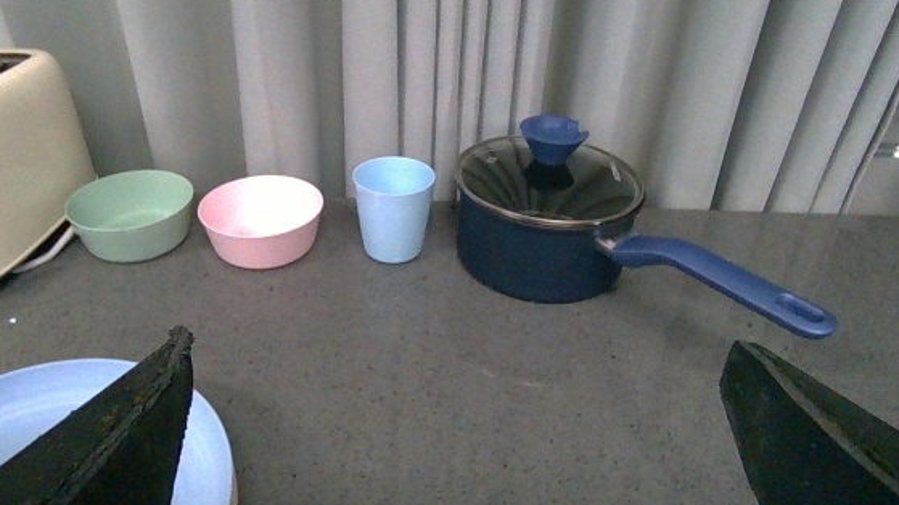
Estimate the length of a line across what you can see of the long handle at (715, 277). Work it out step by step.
Physical span ≈ 16.7 cm
Endpoints: (617, 238), (835, 325)
Span in pixels = √((835 − 617)² + (325 − 238)²) = 235 px
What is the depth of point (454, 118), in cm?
67.1
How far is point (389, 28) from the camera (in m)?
0.614
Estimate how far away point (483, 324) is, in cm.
53.3
